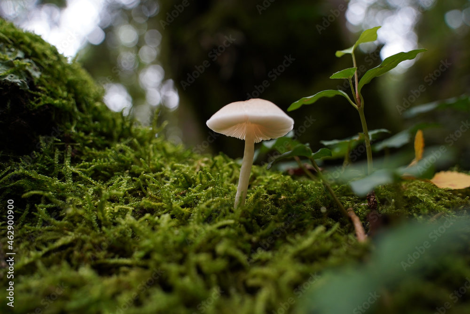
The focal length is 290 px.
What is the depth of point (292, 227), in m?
0.125
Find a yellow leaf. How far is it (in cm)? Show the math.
Position in the image: (418, 147)
Edge pixels: (415, 164), (420, 130)
Apparent size = √((420 - 415)² + (164 - 130)²) = 34 px
Real size ≈ 2.2 cm
Distance from the camera = focal length · real size / apparent size = 290 · 2.2 / 34 = 18.8 cm
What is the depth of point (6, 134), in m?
0.154
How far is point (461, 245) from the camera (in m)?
0.110
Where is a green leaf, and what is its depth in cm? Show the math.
Position in the image: (387, 66)
Edge pixels: (357, 84), (425, 49)
Apparent size = √((425 - 357)² + (84 - 49)²) = 76 px
Real size ≈ 3.4 cm
Distance from the camera = focal length · real size / apparent size = 290 · 3.4 / 76 = 13.0 cm
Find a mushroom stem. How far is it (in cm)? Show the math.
Position in the image: (245, 169)
Edge pixels: (239, 206), (251, 132)
Apparent size = √((251 - 239)² + (206 - 132)²) = 75 px
Real size ≈ 3.6 cm
Distance from the camera = focal length · real size / apparent size = 290 · 3.6 / 75 = 13.9 cm
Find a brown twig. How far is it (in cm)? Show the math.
Position in the image: (337, 201)
Edge pixels: (296, 156), (366, 239)
Apparent size = √((366 - 296)² + (239 - 156)²) = 109 px
Real size ≈ 4.7 cm
Distance from the camera = focal length · real size / apparent size = 290 · 4.7 / 109 = 12.5 cm
